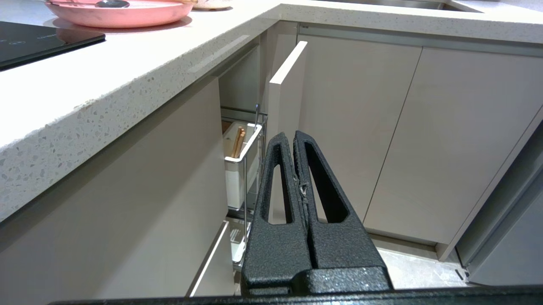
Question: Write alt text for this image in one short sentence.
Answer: A black gripper points toward a partly open pull-out in a beige kitchen.

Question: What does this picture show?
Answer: A black robotic gripper is held in front of a corner of kitchen cabinets, where a pull-out rack with white bins is partly open beneath a pale speckled countertop.

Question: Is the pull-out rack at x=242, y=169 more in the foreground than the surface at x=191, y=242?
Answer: No.

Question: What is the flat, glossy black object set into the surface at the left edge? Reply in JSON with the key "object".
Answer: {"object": "cooktop"}

